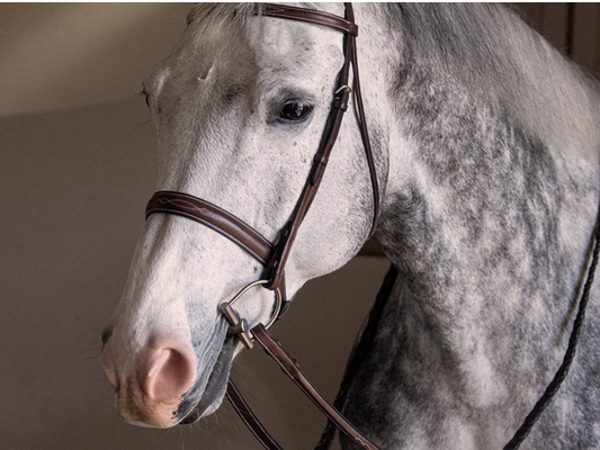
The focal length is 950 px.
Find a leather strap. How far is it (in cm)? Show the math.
Pixel: (212, 221)
Edges: (154, 194), (271, 249)
Span in the image = sqrt((271 - 154)^2 + (249 - 194)^2) = 129 px
Physical span ≈ 16.5 cm
Distance = focal length * physical span / span in the image = 950 * 16.5 / 129 = 121.5 cm
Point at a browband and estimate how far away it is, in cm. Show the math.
Pixel: (307, 17)
Edges: (256, 6), (357, 27)
Span in the image = sqrt((357 - 256)^2 + (27 - 6)^2) = 103 px
Physical span ≈ 13.9 cm
Distance = focal length * physical span / span in the image = 950 * 13.9 / 103 = 128.2 cm
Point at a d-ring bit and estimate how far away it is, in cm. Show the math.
Pixel: (236, 324)
Edges: (222, 303), (251, 348)
Span in the image = sqrt((251 - 222)^2 + (348 - 303)^2) = 54 px
Physical span ≈ 7.0 cm
Distance = focal length * physical span / span in the image = 950 * 7.0 / 54 = 123.1 cm
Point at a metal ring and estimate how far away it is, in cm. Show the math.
Pixel: (276, 299)
Edges: (242, 289), (280, 309)
Span in the image = sqrt((280 - 242)^2 + (309 - 289)^2) = 43 px
Physical span ≈ 5.9 cm
Distance = focal length * physical span / span in the image = 950 * 5.9 / 43 = 130.3 cm
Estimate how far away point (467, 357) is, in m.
1.452
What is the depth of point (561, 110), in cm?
151.2
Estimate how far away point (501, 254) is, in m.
1.435
